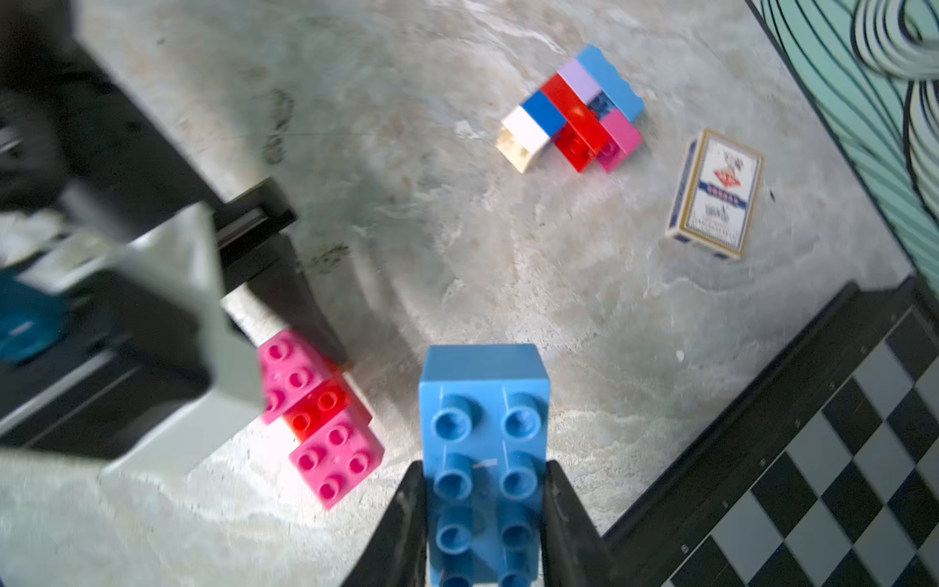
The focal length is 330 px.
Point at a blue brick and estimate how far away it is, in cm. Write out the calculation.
Position in the image: (484, 384)
Endpoints: (424, 465), (544, 465)
Apparent size = 544 − 424 = 120 px
Physical size ≈ 3.0 cm
Depth = focal length × physical size ÷ apparent size = 330 × 3.0 ÷ 120 = 8.2 cm
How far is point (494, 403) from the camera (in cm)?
7.9
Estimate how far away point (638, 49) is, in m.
0.29
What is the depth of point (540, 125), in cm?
23.9
